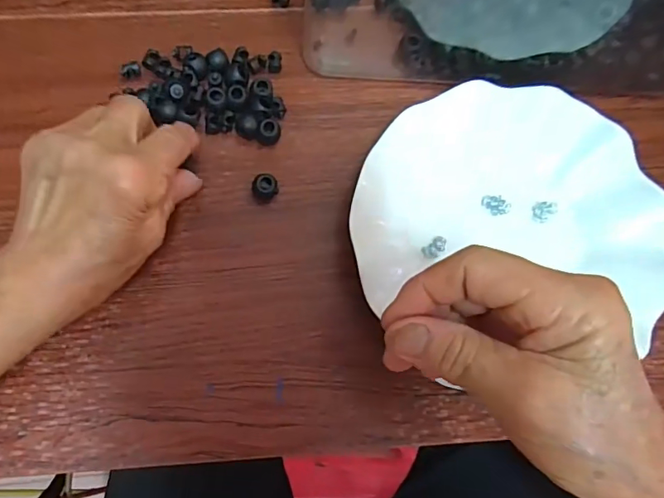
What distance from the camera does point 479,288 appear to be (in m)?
0.20

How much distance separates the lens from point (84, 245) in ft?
0.66

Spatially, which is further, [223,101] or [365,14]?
[365,14]

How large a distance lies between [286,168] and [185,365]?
5.48 inches

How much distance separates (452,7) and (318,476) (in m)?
0.44

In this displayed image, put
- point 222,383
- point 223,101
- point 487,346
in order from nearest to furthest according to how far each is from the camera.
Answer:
point 487,346, point 222,383, point 223,101

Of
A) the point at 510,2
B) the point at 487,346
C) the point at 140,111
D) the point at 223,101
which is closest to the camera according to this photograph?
the point at 487,346

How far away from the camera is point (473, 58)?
1.101 ft

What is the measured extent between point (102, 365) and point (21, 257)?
87mm

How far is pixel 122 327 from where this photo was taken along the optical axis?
265 mm

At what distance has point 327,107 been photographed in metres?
0.33

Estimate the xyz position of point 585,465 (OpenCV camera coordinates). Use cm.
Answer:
(8.5, 7.5, 17.5)

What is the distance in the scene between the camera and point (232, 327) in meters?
0.28

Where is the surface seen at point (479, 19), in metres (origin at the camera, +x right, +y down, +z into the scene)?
(0.092, -0.148, 0.343)

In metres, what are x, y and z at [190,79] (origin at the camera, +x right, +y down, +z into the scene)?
(-0.091, -0.106, 0.301)

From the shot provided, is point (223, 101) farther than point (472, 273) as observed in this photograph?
Yes

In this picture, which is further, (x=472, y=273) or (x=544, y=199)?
(x=544, y=199)

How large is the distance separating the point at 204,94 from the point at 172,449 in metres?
0.22

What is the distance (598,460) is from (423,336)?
0.229 feet

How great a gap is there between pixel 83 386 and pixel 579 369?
240 mm

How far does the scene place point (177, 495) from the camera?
371mm

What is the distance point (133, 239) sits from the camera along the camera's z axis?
0.22 metres

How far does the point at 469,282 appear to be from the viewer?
0.20m
